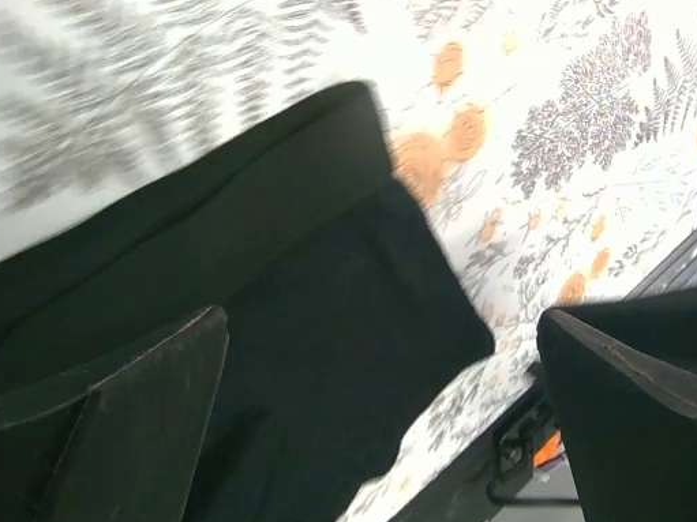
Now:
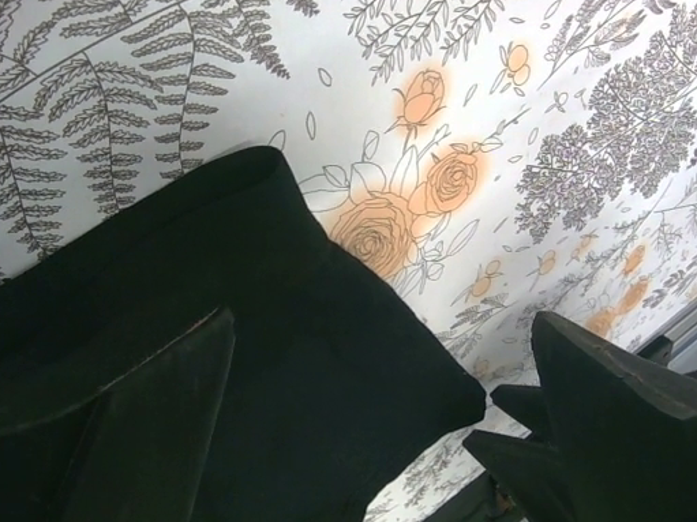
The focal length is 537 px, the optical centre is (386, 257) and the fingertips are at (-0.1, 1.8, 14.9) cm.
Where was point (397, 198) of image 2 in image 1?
[430, 143]
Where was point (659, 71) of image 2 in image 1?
[606, 63]
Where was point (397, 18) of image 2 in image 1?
[436, 1]
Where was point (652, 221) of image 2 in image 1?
[610, 193]
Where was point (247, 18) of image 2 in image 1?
out of view
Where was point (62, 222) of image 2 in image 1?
[215, 128]
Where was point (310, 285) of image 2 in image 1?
[373, 203]
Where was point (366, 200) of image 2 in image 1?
[409, 142]
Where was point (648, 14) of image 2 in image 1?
[595, 17]
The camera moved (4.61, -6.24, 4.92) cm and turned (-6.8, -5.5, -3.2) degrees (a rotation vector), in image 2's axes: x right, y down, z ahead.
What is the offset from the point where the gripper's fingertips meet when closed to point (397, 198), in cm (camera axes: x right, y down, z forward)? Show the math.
Match in image 1: (430, 143)
Lens distortion: small
With the camera's turn undone = (430, 143) rotated by (6.8, 5.5, 3.2) degrees = (493, 77)
Disparity in y = 77 - 198 = -121 px
Pixels from centre = 77 - 257 = -180 px
Depth = (focal length × move down - pixels from centre × move ahead) / disparity = (537 × (-6.24) - (-180) × 4.92) / (-121) = (-3350.88 - (-885.6)) / (-121) = -2465.28 / (-121) = 20.4 cm
Right of the camera = (x - centre x) × depth / focal length = (397 - 386) × 20.4 / 537 = 0.4 cm
Down from the camera = (y - centre y) × depth / focal length = (198 - 257) × 20.4 / 537 = -2.2 cm
From the fingertips = (right, down, depth) - fingertips = (0.4, -2.2, 20.4) - (-0.1, 1.8, 14.9) = (0.5, -4.0, 5.5) cm
Between the fingers? no
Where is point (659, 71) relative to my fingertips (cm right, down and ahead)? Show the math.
Match in image 1: (606, 63)
Lens distortion: small
With the camera's turn undone = (606, 63) rotated by (6.8, 5.5, 3.2) degrees = (696, -9)
Disparity in y = -9 - 71 = -80 px
Pixels from centre = -9 - 257 = -266 px
Depth = (focal length × move down - pixels from centre × move ahead) / disparity = (537 × (-6.24) - (-266) × 4.92) / (-80) = (-3350.88 - (-1308.72)) / (-80) = -2042.16 / (-80) = 25.5 cm
Right of the camera ≈ 13.1 cm
Down from the camera ≈ -8.9 cm
From the fingertips = (right, down, depth) - fingertips = (13.1, -8.9, 25.5) - (-0.1, 1.8, 14.9) = (13.2, -10.7, 10.6) cm
Between the fingers? no
